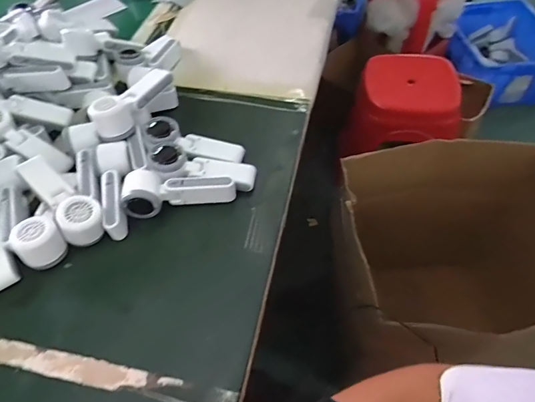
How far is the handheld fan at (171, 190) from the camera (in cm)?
58.2
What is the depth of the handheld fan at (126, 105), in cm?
64.6
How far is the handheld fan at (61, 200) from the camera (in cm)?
56.9
